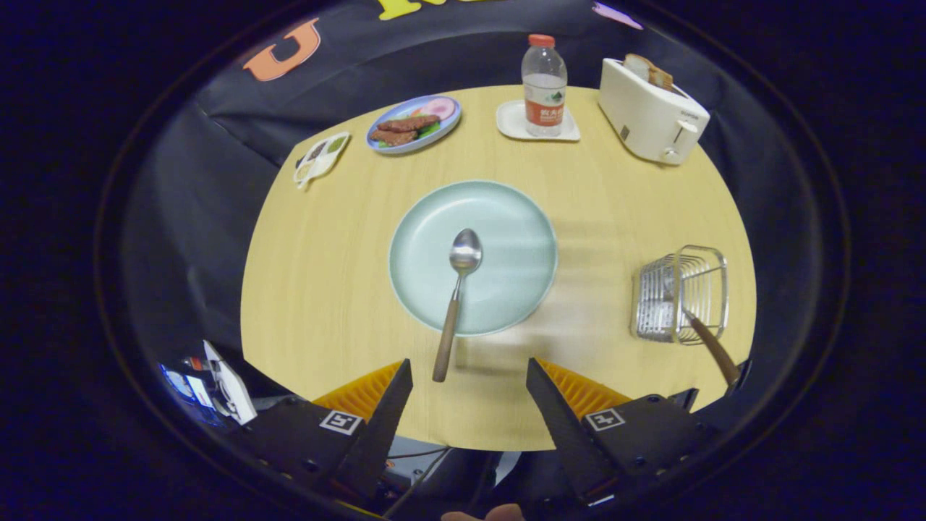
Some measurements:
which nearer the spoon vs the small sauce dish ... The spoon.
the pale green plate - width ... 8.0 inches.
the pale green plate depth (from camera) ... 11.1 inches.
